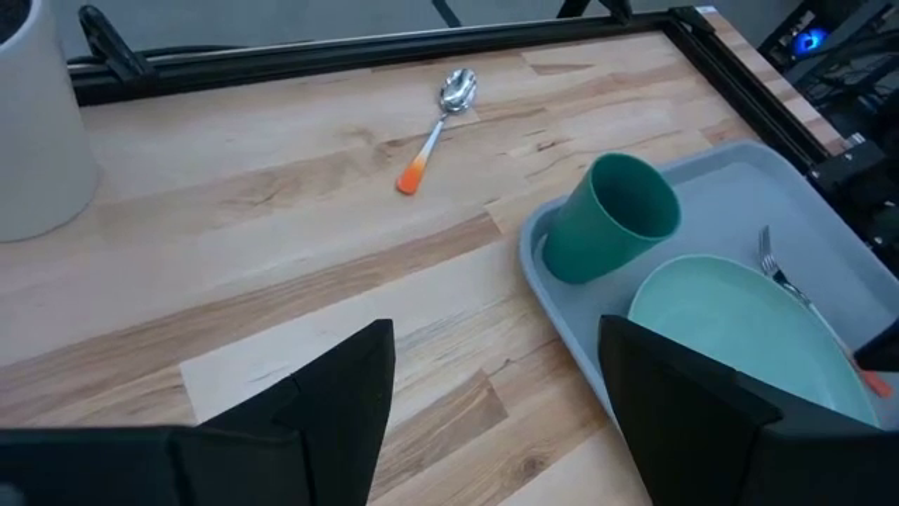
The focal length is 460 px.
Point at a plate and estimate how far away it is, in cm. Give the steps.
Location: (707, 301)
Edges: (650, 276), (852, 369)
Apparent size = √((852 - 650)² + (369 - 276)²) = 222 px
Actual size ≈ 21.1 cm
Depth = focal length × actual size / apparent size = 460 × 21.1 / 222 = 43.7 cm
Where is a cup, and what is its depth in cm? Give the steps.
Location: (635, 218)
Edges: (542, 253), (663, 179)
Apparent size = √((663 - 542)² + (253 - 179)²) = 142 px
Actual size ≈ 11.3 cm
Depth = focal length × actual size / apparent size = 460 × 11.3 / 142 = 36.6 cm
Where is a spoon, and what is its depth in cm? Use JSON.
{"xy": [460, 86], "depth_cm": 47.0}
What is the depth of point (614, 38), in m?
0.648
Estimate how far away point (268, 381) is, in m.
0.299
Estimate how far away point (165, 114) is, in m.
0.372
